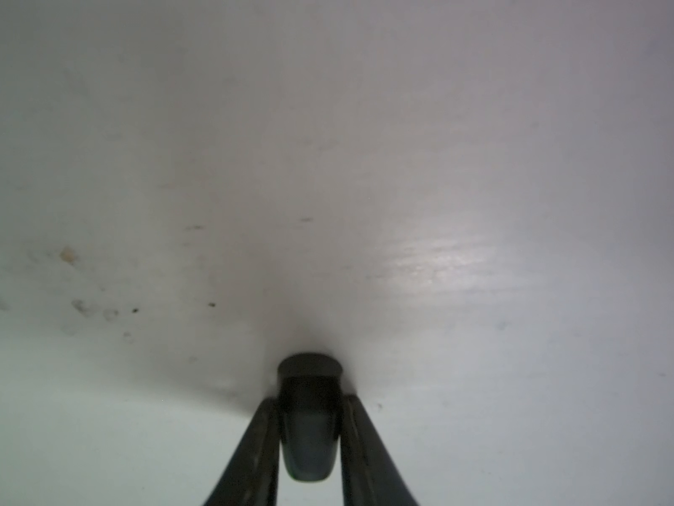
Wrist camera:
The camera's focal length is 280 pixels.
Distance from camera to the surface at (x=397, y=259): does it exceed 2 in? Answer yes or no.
Yes.
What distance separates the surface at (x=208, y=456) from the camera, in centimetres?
~10.4 cm.
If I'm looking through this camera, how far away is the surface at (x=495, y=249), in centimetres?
~6.8 cm.
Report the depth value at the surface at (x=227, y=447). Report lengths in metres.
~0.103 m.
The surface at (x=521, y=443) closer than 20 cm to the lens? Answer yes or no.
Yes.
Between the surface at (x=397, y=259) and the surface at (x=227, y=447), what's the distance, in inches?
~3.6 in.
